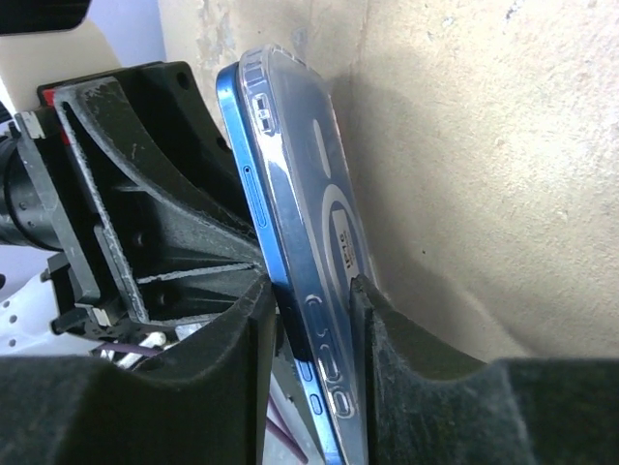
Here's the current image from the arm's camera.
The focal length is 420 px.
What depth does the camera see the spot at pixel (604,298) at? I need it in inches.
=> About 4.0 in
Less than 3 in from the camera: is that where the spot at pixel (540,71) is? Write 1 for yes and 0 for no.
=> 0
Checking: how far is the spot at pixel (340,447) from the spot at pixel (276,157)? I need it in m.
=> About 0.097 m
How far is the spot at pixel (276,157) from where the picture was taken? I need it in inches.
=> About 5.0 in
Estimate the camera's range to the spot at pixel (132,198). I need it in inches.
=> About 6.5 in
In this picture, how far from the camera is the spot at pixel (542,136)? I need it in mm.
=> About 104 mm
